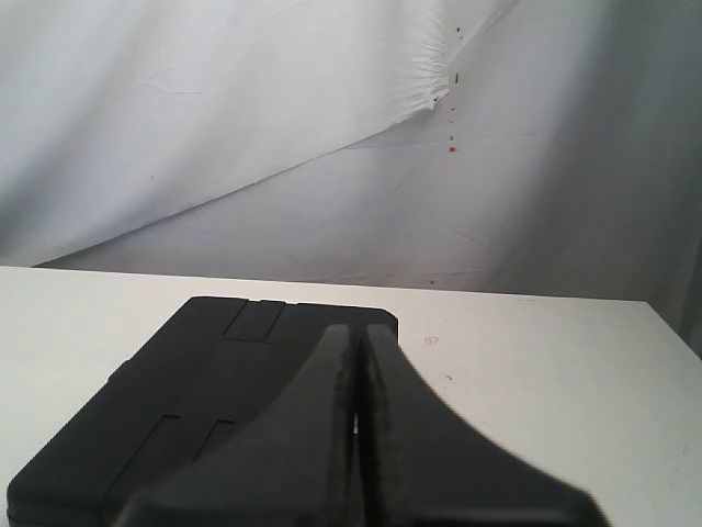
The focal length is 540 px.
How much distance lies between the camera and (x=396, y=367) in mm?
95

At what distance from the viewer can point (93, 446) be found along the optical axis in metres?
0.348

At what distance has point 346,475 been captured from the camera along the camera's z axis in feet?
0.210

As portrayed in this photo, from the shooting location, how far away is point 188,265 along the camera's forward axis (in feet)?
3.275

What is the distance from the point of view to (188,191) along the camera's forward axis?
0.945 meters

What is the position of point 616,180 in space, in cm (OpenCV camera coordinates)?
(43.4, -10.0, 88.6)

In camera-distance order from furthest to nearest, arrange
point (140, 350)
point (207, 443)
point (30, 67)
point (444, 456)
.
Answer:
point (30, 67)
point (140, 350)
point (207, 443)
point (444, 456)

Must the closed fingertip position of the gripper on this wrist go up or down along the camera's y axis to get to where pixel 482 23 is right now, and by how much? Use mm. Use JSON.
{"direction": "up", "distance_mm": 358}

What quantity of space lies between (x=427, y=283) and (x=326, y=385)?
90.3 centimetres

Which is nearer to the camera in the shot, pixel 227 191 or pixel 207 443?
pixel 207 443

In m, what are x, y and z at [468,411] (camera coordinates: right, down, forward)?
(0.105, 0.150, 0.480)

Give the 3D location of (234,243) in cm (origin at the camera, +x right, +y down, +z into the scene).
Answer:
(-20.9, 0.2, 97.7)

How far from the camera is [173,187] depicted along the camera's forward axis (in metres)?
0.944

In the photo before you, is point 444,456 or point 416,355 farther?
point 416,355

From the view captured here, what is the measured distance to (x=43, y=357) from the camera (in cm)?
54.1

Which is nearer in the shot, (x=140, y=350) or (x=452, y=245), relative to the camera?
(x=140, y=350)

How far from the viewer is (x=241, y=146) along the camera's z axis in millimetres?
913

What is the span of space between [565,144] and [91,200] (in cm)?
80.7

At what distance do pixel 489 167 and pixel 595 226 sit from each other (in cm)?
20.9

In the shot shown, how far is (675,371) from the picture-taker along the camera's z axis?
549mm

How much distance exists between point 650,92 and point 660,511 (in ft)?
2.148

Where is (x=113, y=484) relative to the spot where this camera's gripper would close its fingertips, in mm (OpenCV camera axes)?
(-139, 108, 198)

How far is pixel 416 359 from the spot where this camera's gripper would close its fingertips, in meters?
0.446

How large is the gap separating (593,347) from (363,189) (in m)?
0.461

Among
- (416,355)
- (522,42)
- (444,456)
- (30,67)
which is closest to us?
(444,456)

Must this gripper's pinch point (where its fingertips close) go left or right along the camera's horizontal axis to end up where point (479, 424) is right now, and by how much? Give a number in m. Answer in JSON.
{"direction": "right", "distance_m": 0.110}
